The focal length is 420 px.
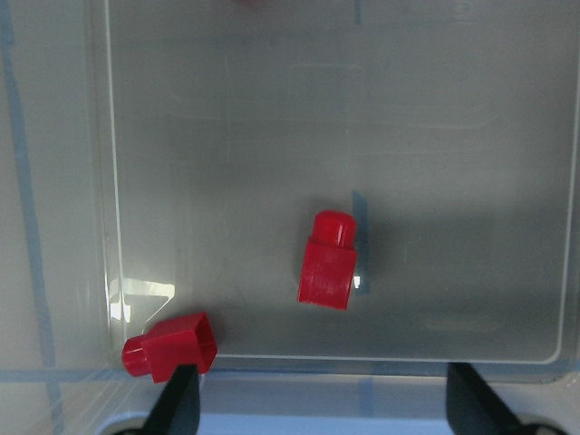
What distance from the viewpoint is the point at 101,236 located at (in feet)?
0.976

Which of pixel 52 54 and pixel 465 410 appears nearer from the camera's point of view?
pixel 465 410

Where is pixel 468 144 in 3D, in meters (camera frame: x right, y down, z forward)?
(0.114, -0.048, 0.275)

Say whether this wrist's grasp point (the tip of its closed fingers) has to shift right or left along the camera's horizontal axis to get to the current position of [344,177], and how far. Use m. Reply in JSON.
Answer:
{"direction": "right", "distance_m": 0.023}

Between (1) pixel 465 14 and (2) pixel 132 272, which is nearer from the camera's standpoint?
(1) pixel 465 14

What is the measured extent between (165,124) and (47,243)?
0.401 feet

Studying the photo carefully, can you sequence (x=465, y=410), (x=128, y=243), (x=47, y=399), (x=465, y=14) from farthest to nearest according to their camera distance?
(x=47, y=399) > (x=128, y=243) > (x=465, y=14) > (x=465, y=410)

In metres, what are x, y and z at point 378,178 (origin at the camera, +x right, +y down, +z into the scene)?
(0.057, -0.026, 0.282)

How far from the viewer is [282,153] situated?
28.3cm

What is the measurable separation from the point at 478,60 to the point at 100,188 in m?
0.268

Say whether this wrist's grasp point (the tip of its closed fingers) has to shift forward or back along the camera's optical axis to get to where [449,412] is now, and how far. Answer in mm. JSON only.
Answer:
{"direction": "back", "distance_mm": 19}

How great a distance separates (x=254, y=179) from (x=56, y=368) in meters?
0.207

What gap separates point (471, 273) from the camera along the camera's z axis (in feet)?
0.938

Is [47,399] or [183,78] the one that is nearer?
[183,78]

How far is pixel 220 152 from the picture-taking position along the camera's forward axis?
0.936ft

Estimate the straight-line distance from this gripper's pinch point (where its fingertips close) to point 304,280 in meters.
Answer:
0.096

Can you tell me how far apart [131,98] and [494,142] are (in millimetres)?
243

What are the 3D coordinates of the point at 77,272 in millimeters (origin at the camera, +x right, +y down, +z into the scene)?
(-156, 40, 302)

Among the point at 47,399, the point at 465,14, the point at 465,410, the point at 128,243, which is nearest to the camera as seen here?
the point at 465,410

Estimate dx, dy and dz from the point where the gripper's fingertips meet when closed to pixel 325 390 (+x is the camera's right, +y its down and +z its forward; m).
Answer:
(0.010, 0.059, 0.124)

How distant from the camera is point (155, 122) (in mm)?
285

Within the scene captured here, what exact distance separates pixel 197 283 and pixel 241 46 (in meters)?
0.164

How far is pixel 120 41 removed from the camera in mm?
280

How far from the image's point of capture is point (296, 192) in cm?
28.6

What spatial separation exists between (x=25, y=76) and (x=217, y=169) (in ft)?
0.481

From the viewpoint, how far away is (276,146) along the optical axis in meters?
0.283

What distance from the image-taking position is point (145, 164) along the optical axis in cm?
28.9
